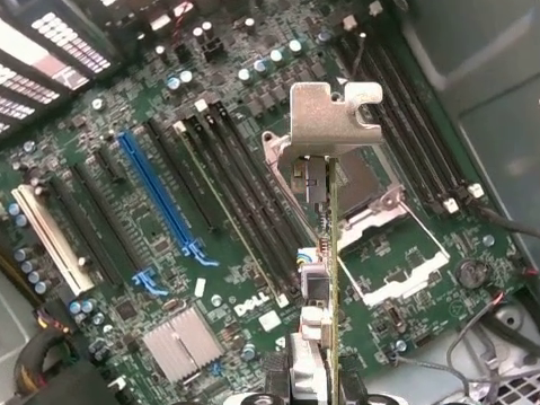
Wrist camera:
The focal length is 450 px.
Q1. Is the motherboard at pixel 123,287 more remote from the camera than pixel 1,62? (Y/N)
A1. Y

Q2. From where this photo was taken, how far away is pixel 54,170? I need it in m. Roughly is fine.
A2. 0.33 m

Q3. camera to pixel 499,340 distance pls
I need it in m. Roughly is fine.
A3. 0.34 m

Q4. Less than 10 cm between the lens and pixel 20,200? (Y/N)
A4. N

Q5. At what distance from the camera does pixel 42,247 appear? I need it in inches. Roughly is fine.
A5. 13 in

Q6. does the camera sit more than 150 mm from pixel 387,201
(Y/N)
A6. Y

